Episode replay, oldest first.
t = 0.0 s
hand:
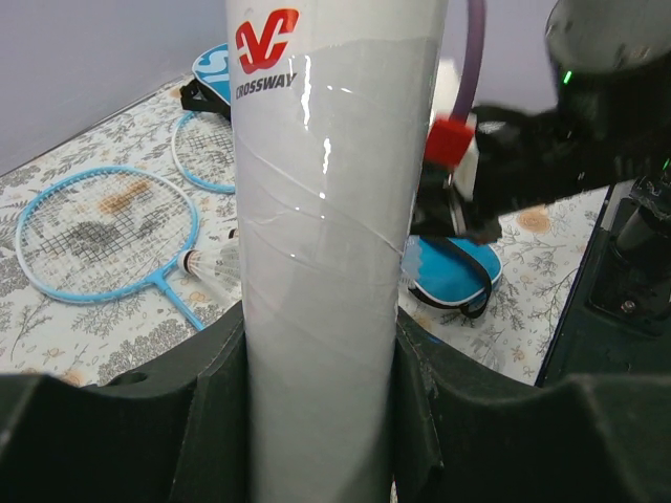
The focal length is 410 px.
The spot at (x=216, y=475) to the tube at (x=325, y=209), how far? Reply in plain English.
2.3 in

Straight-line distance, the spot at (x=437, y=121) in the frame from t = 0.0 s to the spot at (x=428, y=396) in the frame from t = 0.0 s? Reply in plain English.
The distance is about 5.7 in.

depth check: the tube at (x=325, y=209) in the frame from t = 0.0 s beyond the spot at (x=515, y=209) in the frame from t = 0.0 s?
No.

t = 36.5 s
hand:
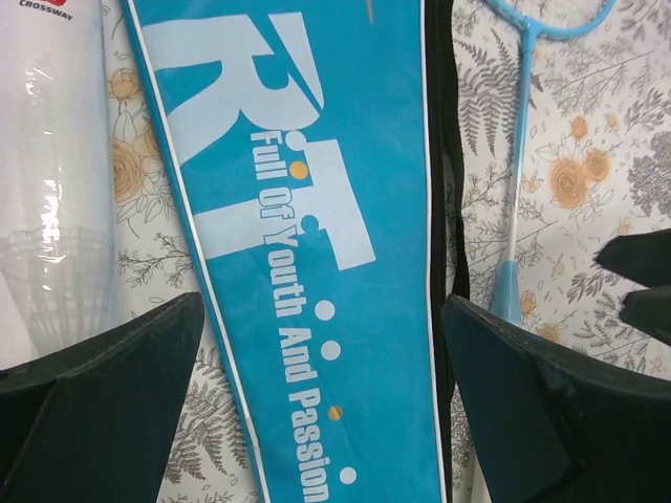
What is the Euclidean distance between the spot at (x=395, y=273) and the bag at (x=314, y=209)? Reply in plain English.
Somewhere around 2.6 in.

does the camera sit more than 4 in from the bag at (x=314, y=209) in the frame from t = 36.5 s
Yes.

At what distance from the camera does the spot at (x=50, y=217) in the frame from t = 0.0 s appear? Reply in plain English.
Maybe 20.2 in.

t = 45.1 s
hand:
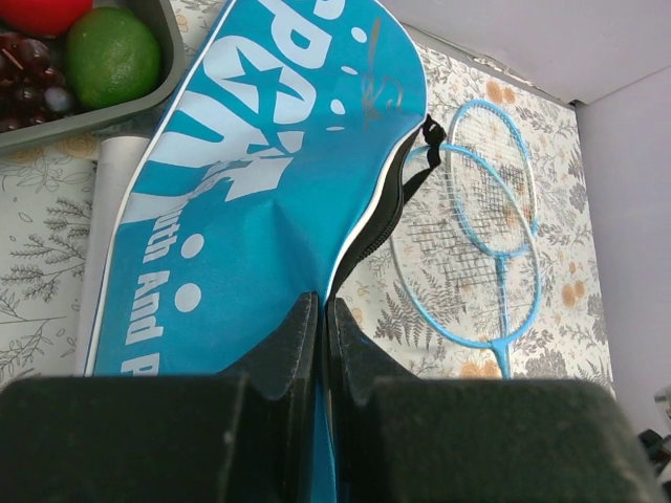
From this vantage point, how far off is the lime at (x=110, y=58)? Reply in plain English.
Somewhere near 11.8 in.

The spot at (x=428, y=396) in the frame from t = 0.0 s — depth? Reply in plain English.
Looks like 3.1 in.

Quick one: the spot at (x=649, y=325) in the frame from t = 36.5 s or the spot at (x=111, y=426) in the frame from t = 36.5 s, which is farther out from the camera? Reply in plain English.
It would be the spot at (x=649, y=325) in the frame from t = 36.5 s.

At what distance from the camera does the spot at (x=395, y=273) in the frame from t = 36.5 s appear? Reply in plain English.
Depth: 10.3 in.

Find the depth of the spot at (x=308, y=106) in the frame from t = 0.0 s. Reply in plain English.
The depth is 3.3 in.

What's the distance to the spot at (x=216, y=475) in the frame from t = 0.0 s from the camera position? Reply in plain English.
It's about 3.3 in away.

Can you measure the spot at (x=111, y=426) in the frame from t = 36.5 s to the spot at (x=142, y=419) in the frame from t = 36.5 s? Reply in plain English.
I'd say 0.6 in.

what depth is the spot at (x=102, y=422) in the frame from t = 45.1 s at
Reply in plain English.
That's 1.2 in.

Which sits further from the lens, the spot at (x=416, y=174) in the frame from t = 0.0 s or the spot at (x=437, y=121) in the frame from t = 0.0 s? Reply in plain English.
I think the spot at (x=437, y=121) in the frame from t = 0.0 s.

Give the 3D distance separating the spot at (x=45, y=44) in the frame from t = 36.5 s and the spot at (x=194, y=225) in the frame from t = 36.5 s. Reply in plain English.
My estimate is 4.4 in.

